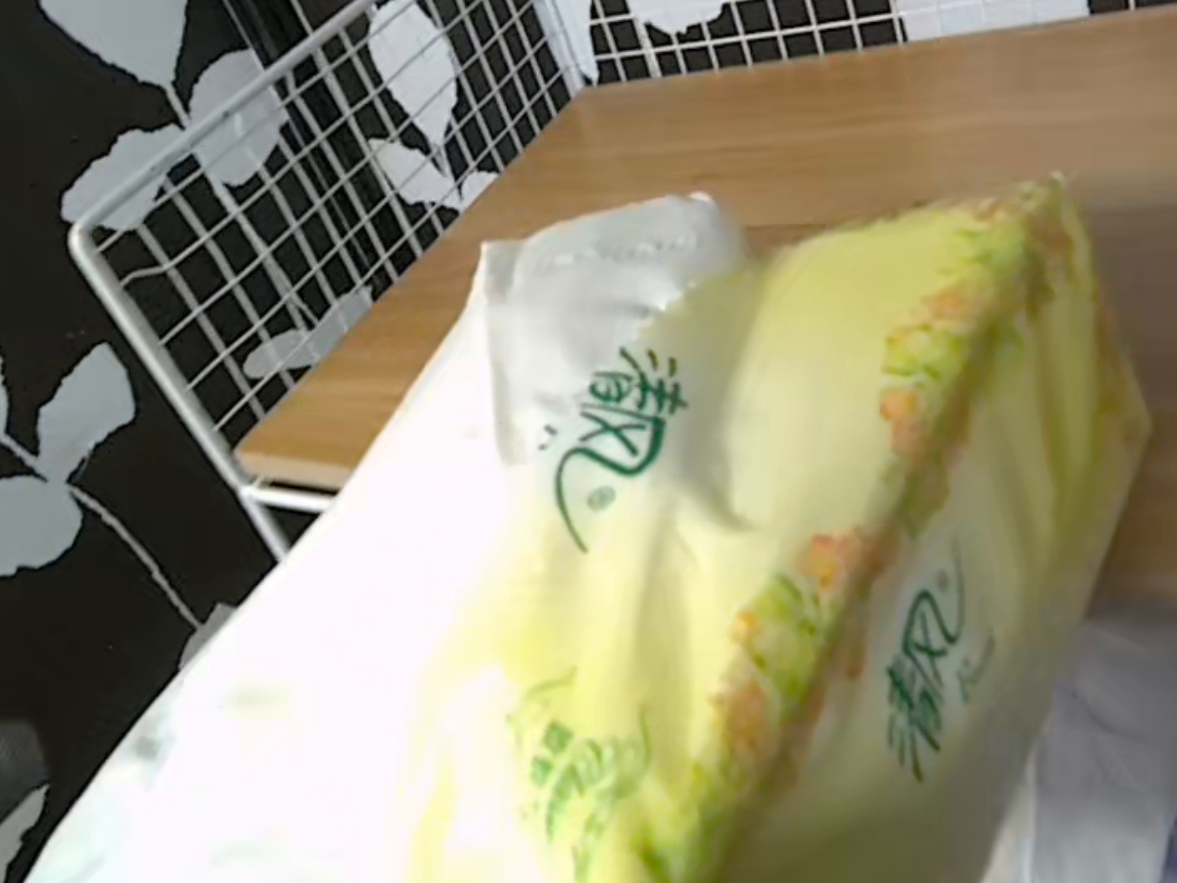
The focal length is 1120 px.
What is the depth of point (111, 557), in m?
0.755
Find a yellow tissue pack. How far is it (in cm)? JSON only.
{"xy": [739, 674], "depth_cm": 10.3}
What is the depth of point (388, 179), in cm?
82.3
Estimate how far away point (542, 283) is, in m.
0.160
